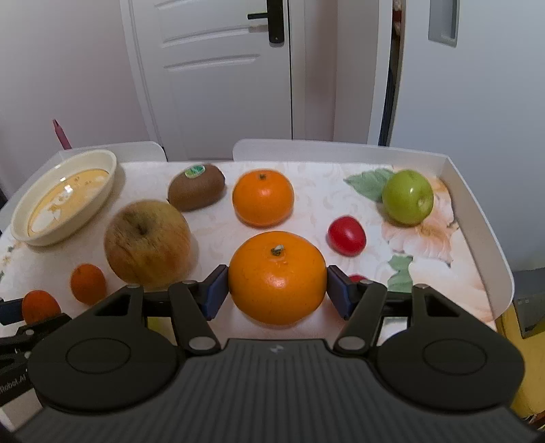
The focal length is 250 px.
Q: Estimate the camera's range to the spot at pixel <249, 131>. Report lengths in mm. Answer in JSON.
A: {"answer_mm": 1207}
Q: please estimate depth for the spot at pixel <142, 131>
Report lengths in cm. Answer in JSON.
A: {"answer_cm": 121.0}
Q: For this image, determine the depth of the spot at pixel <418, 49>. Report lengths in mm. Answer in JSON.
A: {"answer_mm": 239}
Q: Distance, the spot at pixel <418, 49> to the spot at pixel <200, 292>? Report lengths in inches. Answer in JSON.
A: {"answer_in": 13.8}
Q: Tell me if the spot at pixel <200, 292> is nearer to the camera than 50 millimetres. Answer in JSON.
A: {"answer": false}
